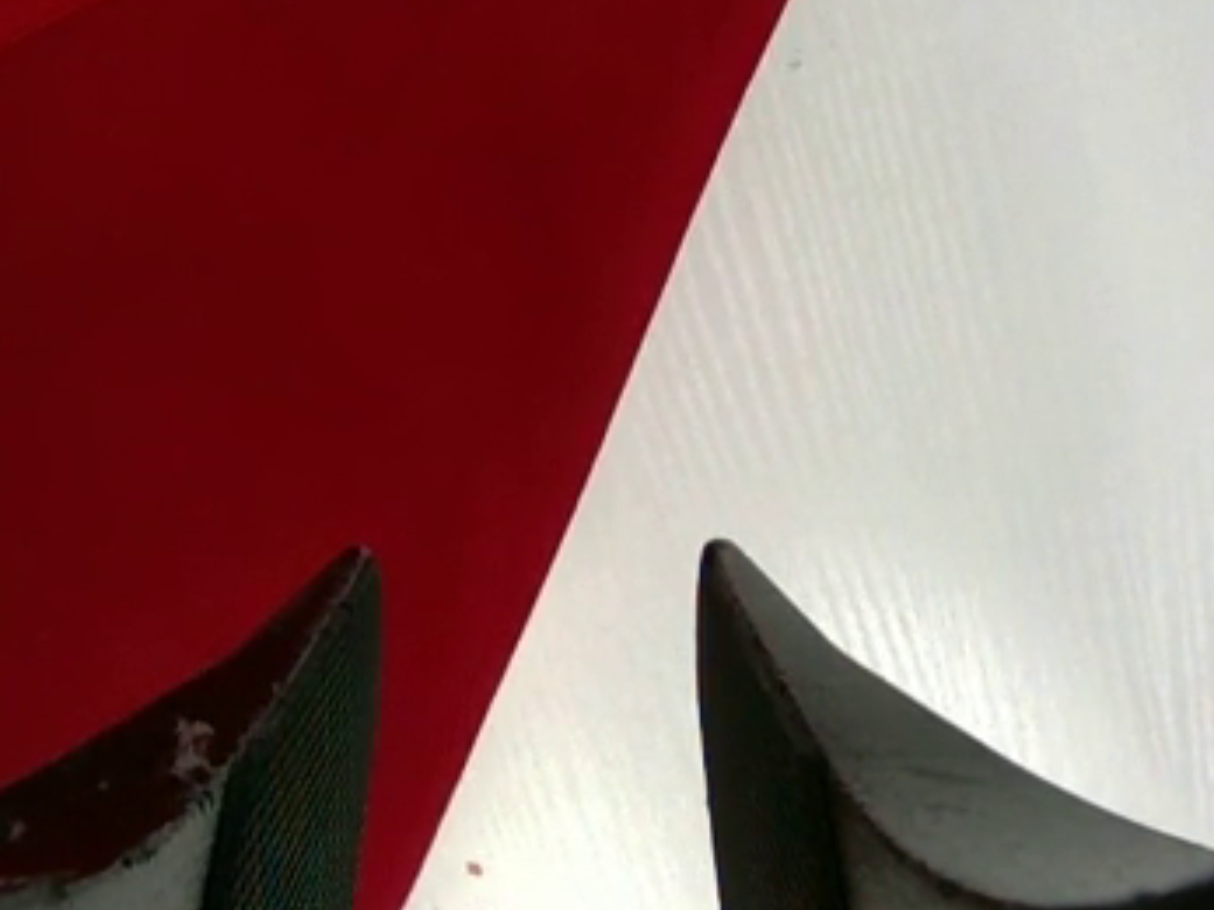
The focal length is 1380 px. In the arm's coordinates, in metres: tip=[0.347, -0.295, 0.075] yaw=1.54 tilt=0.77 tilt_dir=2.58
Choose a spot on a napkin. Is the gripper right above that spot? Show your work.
Napkin: pixel (33, 250)
Where the gripper would land: (340, 433)
Error right in the image ~ -0.042 m
Error up in the image ~ 0.030 m
Image right, in the arm's axes = (cos(yaw), sin(yaw)) = (cos(1.54), sin(1.54)) = (0.031, 1.000)
Image up, in the arm's axes = (-sin(yaw), cos(yaw)) = (-1.000, 0.031)
Move = error right * image right + error up * image up = -0.042 * (0.031, 1.000) + 0.030 * (-1.000, 0.031) = (-0.031, -0.041) m
Goal = tip + move = (0.347, -0.295) + (-0.031, -0.041) = (0.316, -0.336) m
Length of the move = sqrt((-0.031)**2 + (-0.041)**2) = 0.051 m
Lined up (within 0.02 m)? 0.051 >= 0.02, so no
